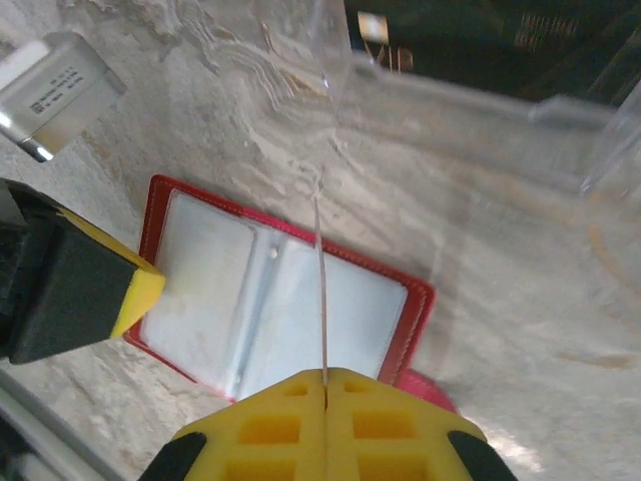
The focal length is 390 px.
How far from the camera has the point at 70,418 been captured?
0.891ft

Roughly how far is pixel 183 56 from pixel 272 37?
0.055m

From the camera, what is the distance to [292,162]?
0.188m

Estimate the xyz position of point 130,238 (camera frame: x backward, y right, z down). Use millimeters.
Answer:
(-234, -115, -1)

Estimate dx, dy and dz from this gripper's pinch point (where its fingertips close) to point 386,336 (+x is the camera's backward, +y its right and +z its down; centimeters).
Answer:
(-8.3, 2.8, 0.8)

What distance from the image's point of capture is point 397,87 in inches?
6.52

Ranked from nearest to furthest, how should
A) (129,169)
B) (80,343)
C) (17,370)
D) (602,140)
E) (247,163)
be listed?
1. (602,140)
2. (80,343)
3. (247,163)
4. (129,169)
5. (17,370)

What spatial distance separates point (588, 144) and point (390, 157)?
73mm

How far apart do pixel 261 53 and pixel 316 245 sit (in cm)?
9.7

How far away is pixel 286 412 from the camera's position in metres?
0.071

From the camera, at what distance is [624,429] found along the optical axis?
0.144 m

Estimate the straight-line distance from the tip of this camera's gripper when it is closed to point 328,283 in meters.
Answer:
0.091

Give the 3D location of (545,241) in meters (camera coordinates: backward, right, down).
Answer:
(-0.149, 0.086, 0.000)

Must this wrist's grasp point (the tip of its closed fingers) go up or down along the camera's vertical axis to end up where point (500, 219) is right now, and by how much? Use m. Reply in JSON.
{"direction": "up", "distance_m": 0.044}

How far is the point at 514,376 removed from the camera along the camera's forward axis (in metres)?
0.157

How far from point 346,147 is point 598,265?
0.360ft

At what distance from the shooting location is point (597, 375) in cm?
14.6

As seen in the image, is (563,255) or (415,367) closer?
(563,255)

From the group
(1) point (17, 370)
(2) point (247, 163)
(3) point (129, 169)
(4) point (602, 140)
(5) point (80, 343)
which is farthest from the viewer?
(1) point (17, 370)

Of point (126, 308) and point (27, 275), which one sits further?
point (126, 308)

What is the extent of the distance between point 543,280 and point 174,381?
0.202m

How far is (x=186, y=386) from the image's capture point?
227 mm

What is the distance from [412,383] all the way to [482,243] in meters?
0.068

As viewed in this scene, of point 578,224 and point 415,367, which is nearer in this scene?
point 578,224

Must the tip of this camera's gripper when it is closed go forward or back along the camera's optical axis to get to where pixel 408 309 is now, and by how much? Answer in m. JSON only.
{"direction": "forward", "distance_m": 0.078}

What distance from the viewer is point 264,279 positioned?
0.193 m

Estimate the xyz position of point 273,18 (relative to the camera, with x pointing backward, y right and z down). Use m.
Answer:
(-0.185, -0.023, -0.106)
